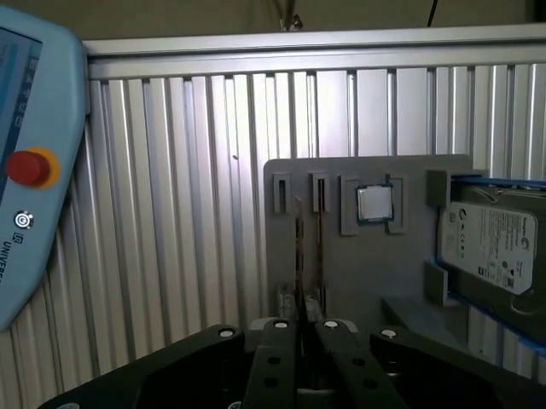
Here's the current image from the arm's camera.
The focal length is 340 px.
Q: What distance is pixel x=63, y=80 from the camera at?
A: About 288 mm.
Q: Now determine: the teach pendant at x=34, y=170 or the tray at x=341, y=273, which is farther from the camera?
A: The tray.
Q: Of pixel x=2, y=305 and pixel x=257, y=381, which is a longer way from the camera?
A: Pixel x=2, y=305.
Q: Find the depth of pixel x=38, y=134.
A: About 293 mm.
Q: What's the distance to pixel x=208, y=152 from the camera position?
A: About 331 mm.
